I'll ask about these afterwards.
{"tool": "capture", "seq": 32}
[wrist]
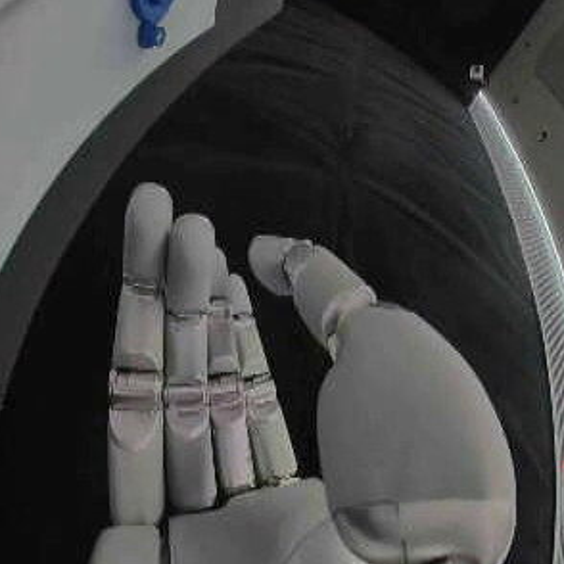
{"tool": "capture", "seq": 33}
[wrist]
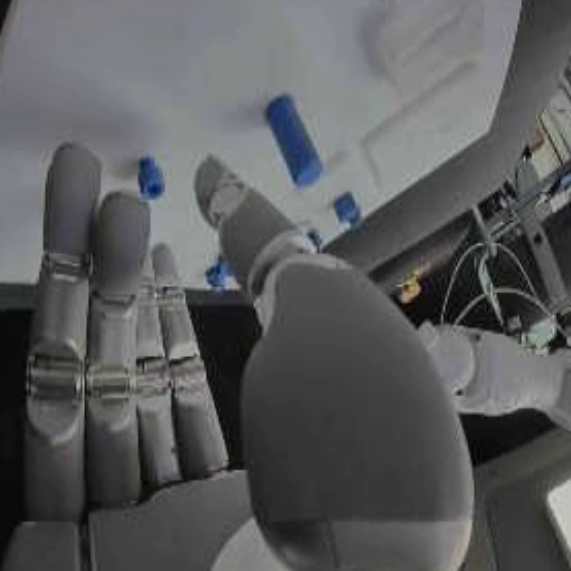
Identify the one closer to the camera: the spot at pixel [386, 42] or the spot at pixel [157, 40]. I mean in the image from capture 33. The spot at pixel [157, 40].
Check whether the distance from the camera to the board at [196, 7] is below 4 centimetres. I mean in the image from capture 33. No.
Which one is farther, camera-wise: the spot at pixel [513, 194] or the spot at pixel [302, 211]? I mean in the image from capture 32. The spot at pixel [513, 194].
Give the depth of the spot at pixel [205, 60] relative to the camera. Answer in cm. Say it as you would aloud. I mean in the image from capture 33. Ten centimetres.
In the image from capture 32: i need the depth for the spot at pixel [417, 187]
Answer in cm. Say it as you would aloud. One hundred fifteen centimetres.
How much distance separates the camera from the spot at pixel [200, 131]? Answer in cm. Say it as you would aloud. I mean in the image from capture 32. Ninety-one centimetres.
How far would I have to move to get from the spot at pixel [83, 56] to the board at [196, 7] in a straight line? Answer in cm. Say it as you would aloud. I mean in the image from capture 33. Four centimetres.
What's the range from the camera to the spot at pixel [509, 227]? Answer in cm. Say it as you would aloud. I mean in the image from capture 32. One hundred forty-six centimetres.
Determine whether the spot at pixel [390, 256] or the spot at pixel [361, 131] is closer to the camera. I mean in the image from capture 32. The spot at pixel [390, 256].
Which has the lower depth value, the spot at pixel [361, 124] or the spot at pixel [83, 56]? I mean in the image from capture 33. The spot at pixel [83, 56].
